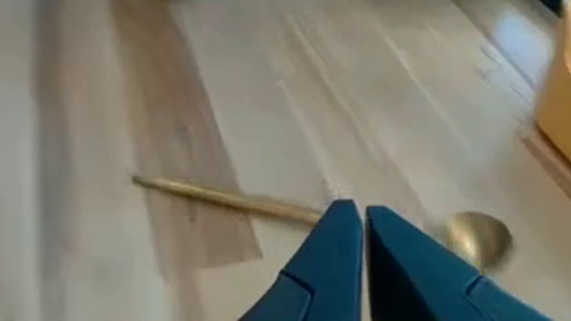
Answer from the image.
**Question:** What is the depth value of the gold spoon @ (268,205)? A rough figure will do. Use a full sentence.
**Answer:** The camera is separated from the gold spoon @ (268,205) by 27cm.

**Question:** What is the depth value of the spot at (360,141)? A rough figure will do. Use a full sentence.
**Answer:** The camera is separated from the spot at (360,141) by 31cm.

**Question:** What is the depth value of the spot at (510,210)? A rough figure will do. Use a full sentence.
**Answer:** The camera is separated from the spot at (510,210) by 30cm.

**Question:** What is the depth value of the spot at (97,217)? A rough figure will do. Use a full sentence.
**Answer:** The camera is separated from the spot at (97,217) by 25cm.

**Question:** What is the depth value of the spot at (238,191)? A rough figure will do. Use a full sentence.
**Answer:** The camera is separated from the spot at (238,191) by 28cm.

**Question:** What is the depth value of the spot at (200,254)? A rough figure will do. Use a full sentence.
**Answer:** The camera is separated from the spot at (200,254) by 25cm.

